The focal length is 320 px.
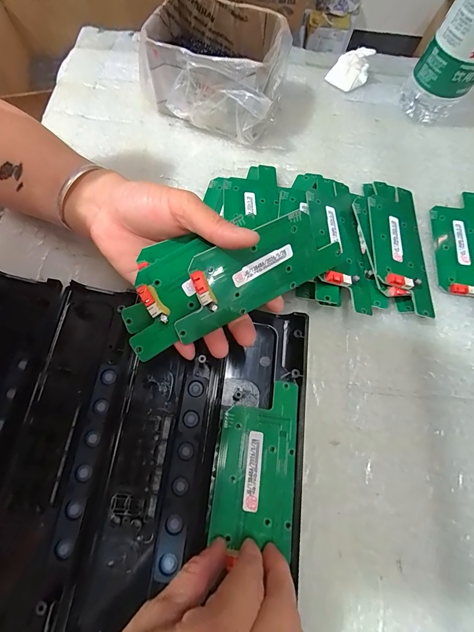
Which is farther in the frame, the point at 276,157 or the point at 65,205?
the point at 276,157

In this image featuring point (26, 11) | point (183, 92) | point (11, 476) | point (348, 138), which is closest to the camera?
point (11, 476)

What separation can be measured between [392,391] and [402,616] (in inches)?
5.47

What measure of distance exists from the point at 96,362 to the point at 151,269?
0.333 feet

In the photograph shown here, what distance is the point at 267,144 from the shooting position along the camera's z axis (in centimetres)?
33.9

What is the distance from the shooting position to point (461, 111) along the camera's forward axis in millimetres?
375

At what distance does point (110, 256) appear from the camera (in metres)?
0.227

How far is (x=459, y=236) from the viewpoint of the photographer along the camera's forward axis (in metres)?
0.322

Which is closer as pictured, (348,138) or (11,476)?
(11,476)

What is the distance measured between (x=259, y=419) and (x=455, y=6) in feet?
1.331

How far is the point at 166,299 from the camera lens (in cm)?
21.9

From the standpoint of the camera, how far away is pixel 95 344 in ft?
0.880

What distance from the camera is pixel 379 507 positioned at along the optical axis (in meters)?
0.252

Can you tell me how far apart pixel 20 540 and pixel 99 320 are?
0.507 feet

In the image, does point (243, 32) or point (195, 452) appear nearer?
point (195, 452)

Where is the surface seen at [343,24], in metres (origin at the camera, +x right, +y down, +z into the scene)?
(0.454, -1.253, 1.284)

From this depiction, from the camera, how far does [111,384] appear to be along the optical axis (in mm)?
256

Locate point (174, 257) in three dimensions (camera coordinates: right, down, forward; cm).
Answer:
(-4.4, -4.1, 21.9)

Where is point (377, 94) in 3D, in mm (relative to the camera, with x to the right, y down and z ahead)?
(171, -273, 377)

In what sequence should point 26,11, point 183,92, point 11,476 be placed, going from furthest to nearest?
point 26,11, point 183,92, point 11,476

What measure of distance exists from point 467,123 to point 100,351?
480mm

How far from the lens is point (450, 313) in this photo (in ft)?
0.990

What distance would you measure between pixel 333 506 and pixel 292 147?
0.335 m
